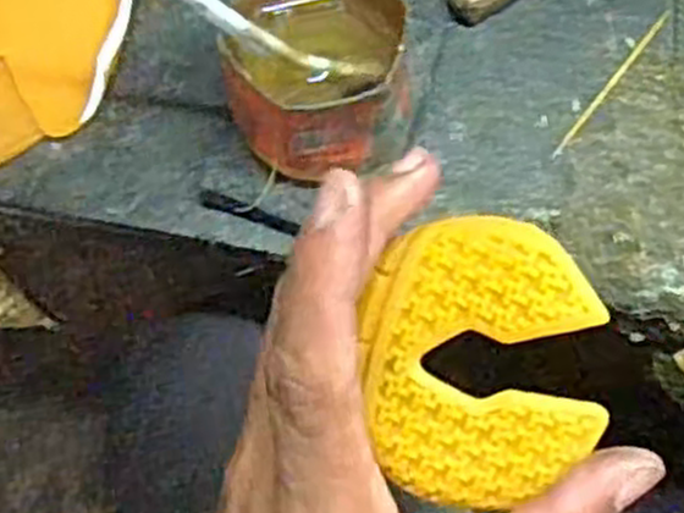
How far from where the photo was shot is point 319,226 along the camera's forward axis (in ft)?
0.68

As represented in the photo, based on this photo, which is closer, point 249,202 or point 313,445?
point 313,445

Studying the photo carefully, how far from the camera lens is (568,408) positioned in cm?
26.8

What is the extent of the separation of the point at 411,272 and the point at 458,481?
0.200 feet

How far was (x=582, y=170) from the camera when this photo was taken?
46.4 centimetres

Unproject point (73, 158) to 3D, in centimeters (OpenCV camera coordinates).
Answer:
(-13.2, -4.9, 48.2)

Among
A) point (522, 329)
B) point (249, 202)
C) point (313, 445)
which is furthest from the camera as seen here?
point (249, 202)

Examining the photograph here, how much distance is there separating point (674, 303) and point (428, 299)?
221 mm

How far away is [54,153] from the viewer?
48.1cm

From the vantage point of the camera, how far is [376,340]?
27.9cm

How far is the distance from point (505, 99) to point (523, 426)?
0.25 metres

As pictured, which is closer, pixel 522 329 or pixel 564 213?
pixel 522 329

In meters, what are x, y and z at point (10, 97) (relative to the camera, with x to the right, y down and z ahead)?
(-0.164, -0.080, 0.482)

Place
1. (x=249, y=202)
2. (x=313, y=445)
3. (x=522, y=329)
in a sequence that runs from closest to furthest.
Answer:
(x=313, y=445) → (x=522, y=329) → (x=249, y=202)

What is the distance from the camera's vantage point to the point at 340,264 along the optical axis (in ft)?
0.68

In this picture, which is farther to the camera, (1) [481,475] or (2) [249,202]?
(2) [249,202]

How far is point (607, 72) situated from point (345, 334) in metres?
0.32

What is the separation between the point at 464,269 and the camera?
26.2cm

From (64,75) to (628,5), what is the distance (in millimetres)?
293

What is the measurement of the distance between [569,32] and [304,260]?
328 mm

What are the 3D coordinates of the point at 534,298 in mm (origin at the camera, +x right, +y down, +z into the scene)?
(51, 11, 251)

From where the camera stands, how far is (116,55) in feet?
1.55

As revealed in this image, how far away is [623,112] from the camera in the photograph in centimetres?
47.1
